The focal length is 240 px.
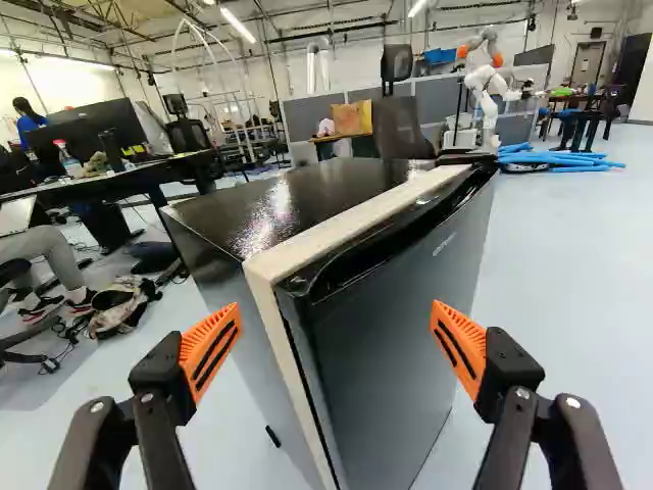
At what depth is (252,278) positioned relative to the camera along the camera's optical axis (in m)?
0.213

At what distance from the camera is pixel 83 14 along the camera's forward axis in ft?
14.468

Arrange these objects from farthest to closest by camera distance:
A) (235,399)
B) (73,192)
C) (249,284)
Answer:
(73,192), (235,399), (249,284)

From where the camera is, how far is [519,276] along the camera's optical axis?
54.52 inches

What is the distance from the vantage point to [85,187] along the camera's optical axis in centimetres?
114.9

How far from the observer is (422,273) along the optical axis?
302mm

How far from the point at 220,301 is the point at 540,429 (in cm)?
38.3

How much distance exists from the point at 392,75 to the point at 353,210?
4.532 feet

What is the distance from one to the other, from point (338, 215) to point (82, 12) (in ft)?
26.566

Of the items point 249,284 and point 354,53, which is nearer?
point 249,284

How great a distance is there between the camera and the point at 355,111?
2.652 m

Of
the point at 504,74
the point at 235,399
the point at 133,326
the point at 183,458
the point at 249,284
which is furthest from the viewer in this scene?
the point at 504,74

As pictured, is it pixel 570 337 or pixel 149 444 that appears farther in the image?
pixel 570 337

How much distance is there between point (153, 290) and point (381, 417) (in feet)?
6.029

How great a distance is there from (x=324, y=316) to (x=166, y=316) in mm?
1629

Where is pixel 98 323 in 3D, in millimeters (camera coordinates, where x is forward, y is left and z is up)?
(1296, 1302, -361)

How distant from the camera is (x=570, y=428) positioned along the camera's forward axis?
9.0 centimetres

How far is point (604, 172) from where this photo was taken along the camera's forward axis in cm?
277.1

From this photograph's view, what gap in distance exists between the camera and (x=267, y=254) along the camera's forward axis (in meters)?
0.222

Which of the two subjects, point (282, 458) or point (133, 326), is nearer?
point (282, 458)

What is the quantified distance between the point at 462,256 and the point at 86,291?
2.125 m

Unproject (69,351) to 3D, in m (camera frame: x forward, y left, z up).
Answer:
(1.265, 1.444, -0.512)

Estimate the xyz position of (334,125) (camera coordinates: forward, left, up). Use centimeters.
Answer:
(281.4, 3.4, 153.1)
